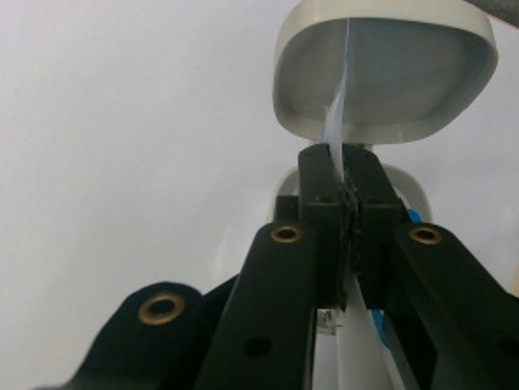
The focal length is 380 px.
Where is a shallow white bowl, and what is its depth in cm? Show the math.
Position in the image: (384, 72)
Opposite edges: (274, 60), (493, 72)
Apparent size = sqrt((493 - 274)**2 + (72 - 60)**2) = 219 px
True size ~ 7.2 cm
Distance = focal length * true size / apparent size = 380 * 7.2 / 219 = 12.5 cm
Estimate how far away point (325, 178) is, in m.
0.10
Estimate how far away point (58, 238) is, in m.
0.24
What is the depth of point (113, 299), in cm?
23.8
